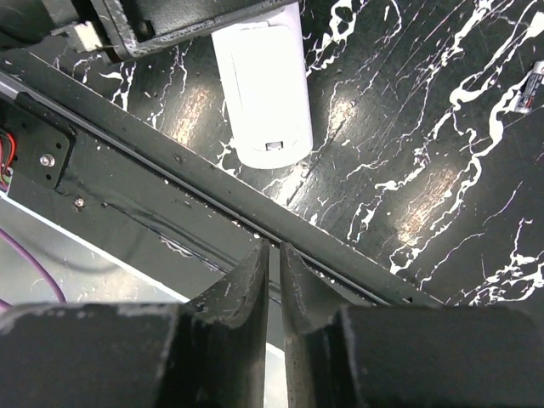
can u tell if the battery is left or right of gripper right
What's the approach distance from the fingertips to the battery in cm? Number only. 17.3
